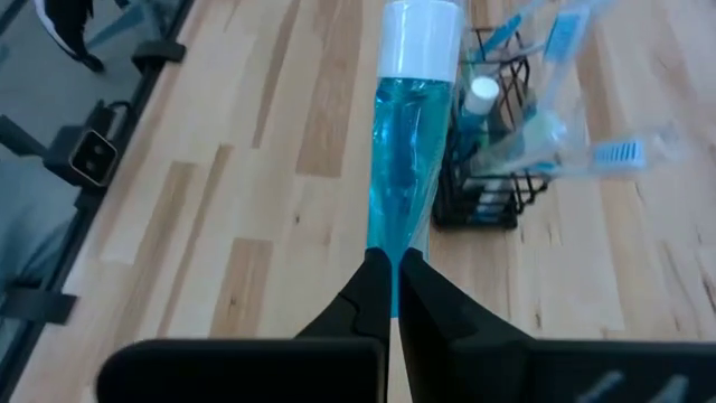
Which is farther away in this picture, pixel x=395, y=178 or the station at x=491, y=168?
station at x=491, y=168
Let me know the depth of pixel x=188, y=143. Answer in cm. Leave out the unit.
38.8
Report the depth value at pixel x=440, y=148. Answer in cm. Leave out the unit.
10.2
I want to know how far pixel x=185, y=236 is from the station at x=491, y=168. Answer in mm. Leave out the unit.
279
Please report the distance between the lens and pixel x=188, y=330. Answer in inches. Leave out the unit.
12.2
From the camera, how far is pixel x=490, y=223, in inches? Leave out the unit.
13.3
